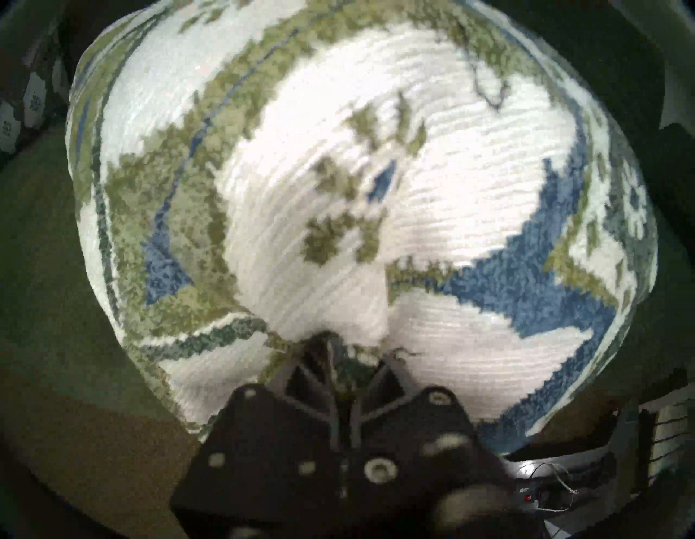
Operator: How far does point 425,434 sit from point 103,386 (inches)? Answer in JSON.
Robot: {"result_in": 12}
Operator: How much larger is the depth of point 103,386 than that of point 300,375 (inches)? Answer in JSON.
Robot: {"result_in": 5}
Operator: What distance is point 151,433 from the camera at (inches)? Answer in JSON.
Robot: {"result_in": 22}
